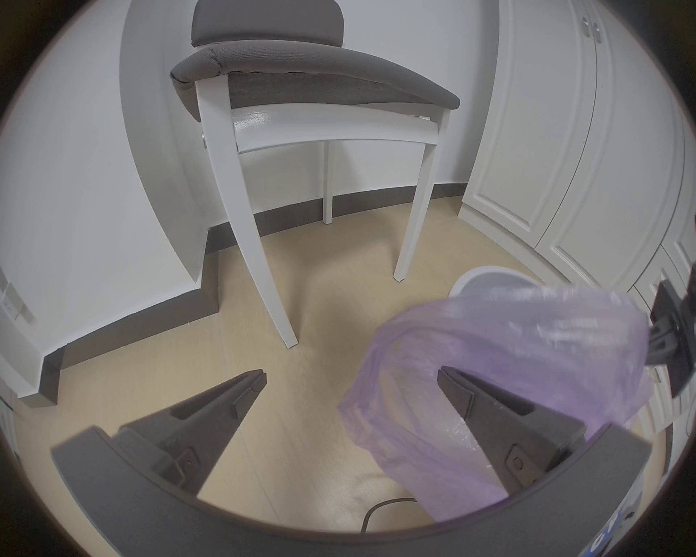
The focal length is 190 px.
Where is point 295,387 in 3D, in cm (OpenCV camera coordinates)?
(-9.6, 20.2, 31.5)

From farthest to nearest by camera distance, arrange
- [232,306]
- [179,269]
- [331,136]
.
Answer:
[232,306], [179,269], [331,136]

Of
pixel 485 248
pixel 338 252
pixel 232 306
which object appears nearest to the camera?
pixel 232 306

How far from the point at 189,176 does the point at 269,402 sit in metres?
0.610

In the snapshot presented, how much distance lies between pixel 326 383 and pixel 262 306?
243mm

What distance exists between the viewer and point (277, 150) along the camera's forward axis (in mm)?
487

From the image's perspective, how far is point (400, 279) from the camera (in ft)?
1.675

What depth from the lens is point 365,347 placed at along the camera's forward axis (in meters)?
0.381

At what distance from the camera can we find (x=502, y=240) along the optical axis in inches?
26.45

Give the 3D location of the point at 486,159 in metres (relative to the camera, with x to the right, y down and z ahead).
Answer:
(0.584, -0.503, 0.587)

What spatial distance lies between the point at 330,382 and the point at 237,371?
19.1cm

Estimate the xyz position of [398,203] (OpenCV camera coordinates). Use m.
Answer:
(0.255, -0.379, 0.879)

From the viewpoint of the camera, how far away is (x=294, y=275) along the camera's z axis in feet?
1.698

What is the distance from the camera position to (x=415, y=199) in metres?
0.360

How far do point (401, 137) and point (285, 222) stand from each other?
1.747 ft

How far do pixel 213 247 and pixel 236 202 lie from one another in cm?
50.5

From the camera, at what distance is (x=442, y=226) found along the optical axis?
0.760 m

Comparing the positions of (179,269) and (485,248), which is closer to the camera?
(179,269)

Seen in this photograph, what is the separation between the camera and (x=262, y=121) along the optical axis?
12.3 centimetres

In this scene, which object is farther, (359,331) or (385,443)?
(359,331)

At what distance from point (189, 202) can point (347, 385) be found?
23.57 inches

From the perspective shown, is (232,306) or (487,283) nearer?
(487,283)

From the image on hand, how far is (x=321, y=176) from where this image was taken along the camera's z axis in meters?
0.614
